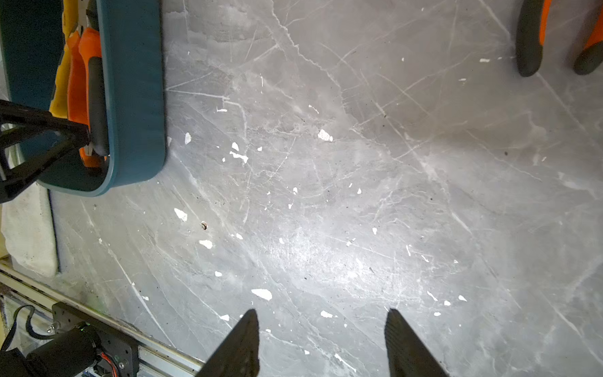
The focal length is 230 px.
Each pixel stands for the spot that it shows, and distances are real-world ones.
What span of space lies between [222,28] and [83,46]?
13.6 centimetres

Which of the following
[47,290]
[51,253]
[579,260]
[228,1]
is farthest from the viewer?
[47,290]

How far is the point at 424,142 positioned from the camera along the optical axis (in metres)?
0.18

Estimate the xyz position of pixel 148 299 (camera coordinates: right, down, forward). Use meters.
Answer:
(-0.219, 0.149, 0.346)

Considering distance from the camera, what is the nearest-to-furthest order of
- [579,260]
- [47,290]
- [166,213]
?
[579,260]
[166,213]
[47,290]

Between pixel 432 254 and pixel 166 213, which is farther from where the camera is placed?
pixel 166 213

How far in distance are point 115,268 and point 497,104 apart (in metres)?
0.50

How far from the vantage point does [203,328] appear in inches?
12.31

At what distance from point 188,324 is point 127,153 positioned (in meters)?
0.22

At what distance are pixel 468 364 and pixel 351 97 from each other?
245 mm

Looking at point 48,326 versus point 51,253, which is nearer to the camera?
point 51,253

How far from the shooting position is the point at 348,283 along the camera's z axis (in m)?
0.23

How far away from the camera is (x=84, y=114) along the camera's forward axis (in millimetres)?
254

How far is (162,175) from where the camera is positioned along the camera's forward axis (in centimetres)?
30.2

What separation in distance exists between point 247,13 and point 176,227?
0.24m

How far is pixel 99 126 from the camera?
22.9 centimetres

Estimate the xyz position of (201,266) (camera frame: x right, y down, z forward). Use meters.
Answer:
(-0.124, 0.092, 0.298)

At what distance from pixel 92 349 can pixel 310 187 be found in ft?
1.44

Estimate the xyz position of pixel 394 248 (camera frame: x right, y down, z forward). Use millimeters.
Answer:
(86, 51, 205)

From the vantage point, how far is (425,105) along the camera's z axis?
18.1 cm

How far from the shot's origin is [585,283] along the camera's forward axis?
0.508ft

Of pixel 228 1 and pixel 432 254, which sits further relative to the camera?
pixel 228 1

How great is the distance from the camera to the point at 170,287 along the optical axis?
32.5cm
